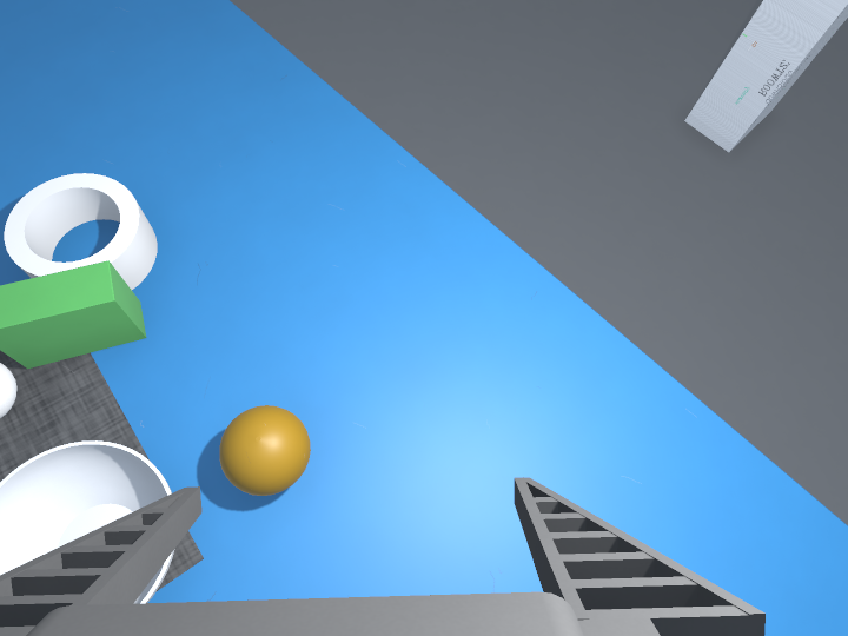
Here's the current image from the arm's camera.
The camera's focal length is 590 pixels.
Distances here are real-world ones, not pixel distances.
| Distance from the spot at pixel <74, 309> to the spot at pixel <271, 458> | 18.8 centimeters |
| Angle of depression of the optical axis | 64° |
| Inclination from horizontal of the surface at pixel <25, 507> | 54° |
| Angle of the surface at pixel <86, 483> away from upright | 45° |
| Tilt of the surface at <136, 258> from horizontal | 90° |
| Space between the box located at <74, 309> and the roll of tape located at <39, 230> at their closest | 0.8 centimeters |
